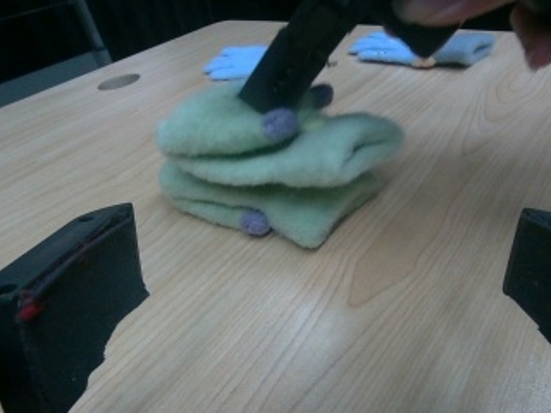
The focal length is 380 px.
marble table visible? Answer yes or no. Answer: no
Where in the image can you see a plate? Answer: I can't answer that: there isn't a plate in the photo.
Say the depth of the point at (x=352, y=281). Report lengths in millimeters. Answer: about 162 mm
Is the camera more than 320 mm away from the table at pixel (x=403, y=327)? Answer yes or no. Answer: no
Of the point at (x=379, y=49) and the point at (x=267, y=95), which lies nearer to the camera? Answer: the point at (x=267, y=95)
